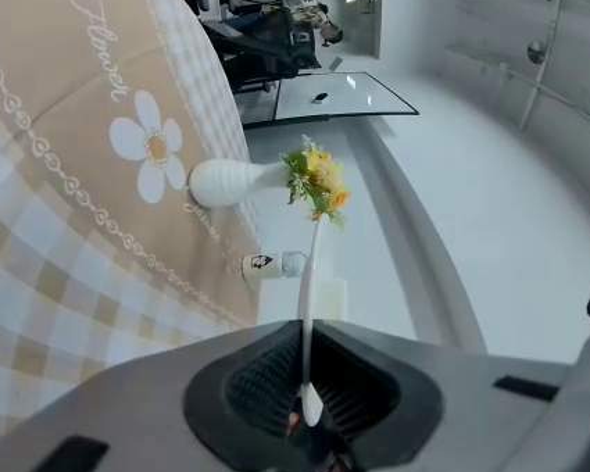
the surface at (x=276, y=21) depth: 1.026m.
larger camera distance the surface at (x=440, y=124) or the surface at (x=487, y=279): The surface at (x=440, y=124).
closer to camera (the surface at (x=483, y=122) vs the surface at (x=456, y=46)): The surface at (x=483, y=122).
more distant of the surface at (x=257, y=125) / the surface at (x=153, y=92): The surface at (x=257, y=125).
distance between the surface at (x=487, y=279) and the surface at (x=456, y=46): 3.206m.
